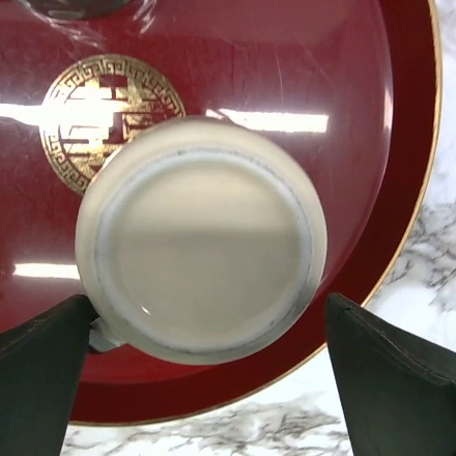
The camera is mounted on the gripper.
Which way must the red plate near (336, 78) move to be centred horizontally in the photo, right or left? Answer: Left
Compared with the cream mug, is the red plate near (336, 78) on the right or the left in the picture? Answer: Right
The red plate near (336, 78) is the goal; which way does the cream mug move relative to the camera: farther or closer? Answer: Farther
